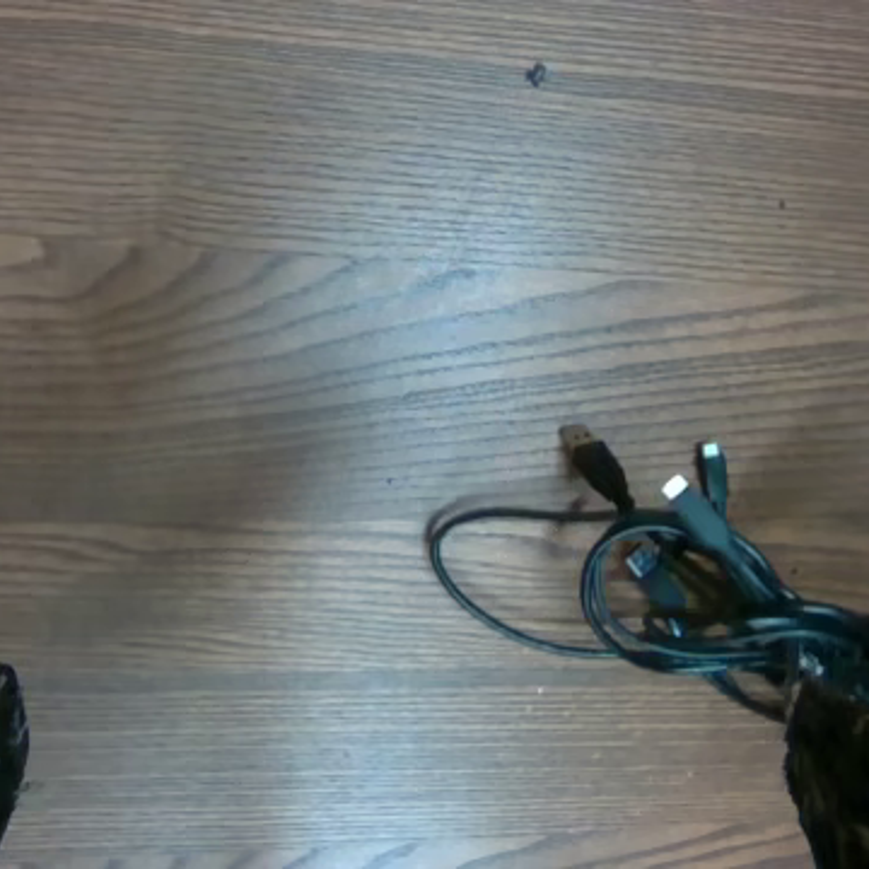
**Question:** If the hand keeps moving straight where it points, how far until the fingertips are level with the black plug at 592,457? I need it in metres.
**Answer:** It's 0.265 metres.

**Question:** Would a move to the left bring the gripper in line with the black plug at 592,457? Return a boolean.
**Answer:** False

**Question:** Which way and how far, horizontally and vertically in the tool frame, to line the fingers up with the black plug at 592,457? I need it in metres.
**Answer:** Shift 0.083 metres right and 0.104 metres down.

